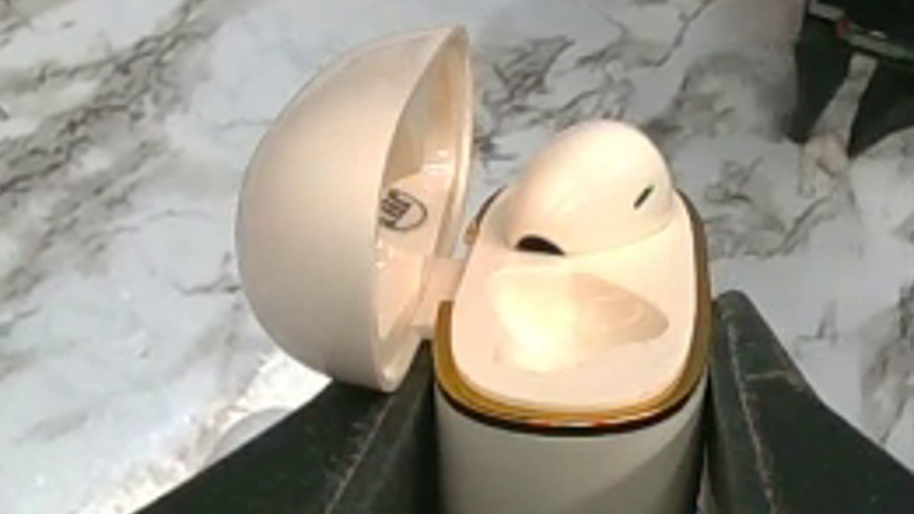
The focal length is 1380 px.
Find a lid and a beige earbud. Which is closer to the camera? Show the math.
Lid: pixel (348, 204), depth ≈ 10.4 cm
Beige earbud: pixel (590, 194), depth ≈ 12.7 cm
Comparison: 10.4 < 12.7
Closer: lid
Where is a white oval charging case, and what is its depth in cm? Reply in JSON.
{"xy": [569, 358], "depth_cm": 11.0}
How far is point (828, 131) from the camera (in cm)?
57.4
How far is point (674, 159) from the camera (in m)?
0.525
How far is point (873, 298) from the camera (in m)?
0.536
